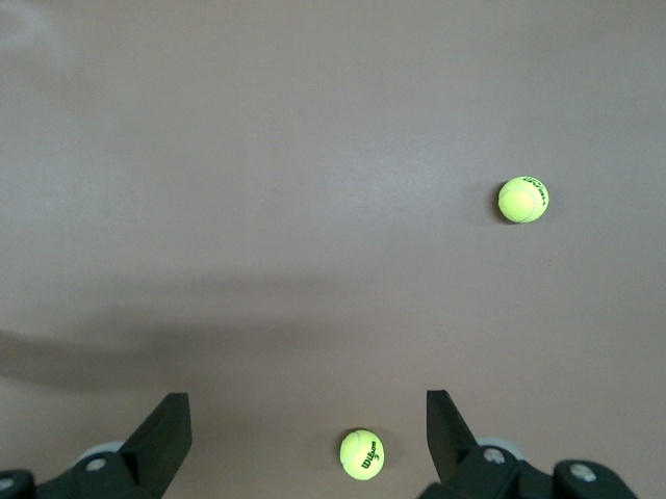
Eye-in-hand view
Operator: Depth estimate for point <421, 332>, please. Measure in cm.
Robot: 63.7 cm
Operator: Depth estimate for point <368, 389>, please. Measure in cm.
Robot: 64.6 cm
Operator: Depth estimate for point <404, 178>, please. Measure in cm.
Robot: 61.7 cm
Operator: Depth estimate for point <111, 26>, please. Measure in cm.
Robot: 60.0 cm
Operator: Depth estimate for point <452, 282>, please. Measure in cm.
Robot: 63.0 cm
Operator: Depth estimate for point <557, 90>, please. Measure in cm.
Robot: 60.3 cm
Operator: what is distance of point <564, 40> to the camera
Measure in cm.
Robot: 59.7 cm
Operator: For the log: distance between point <557, 90> and point <421, 332>? Measure in cm.
Robot: 42.2 cm
